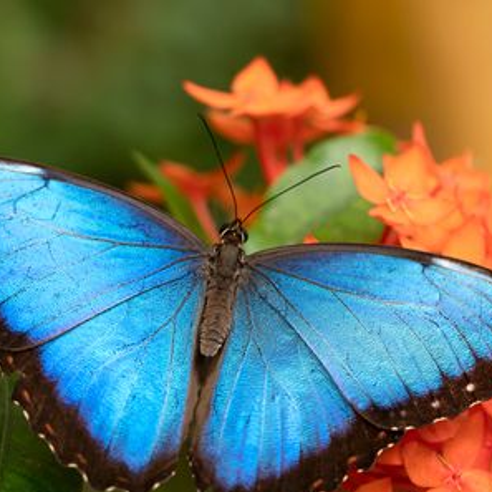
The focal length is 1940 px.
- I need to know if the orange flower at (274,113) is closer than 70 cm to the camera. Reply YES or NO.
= YES
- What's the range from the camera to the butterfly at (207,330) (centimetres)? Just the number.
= 30.6
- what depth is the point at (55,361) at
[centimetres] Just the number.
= 29.8
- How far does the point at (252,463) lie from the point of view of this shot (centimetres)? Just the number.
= 29.4
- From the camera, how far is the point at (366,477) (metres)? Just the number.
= 0.298
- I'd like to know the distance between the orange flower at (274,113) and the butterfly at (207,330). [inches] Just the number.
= 1.8
